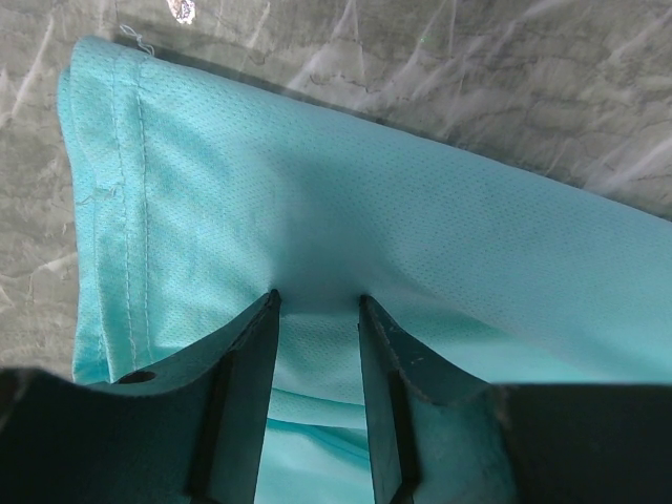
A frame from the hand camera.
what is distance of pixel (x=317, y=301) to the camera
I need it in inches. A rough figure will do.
About 6 inches.
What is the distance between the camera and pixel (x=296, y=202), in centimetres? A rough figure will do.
12 centimetres from the camera.
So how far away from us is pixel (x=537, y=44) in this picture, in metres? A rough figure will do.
It's roughly 0.10 metres from the lens.
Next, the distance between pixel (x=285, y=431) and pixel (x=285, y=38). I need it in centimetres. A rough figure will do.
About 15 centimetres, straight-line.
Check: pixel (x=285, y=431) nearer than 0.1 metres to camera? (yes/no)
no
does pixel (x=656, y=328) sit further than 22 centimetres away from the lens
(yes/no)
no
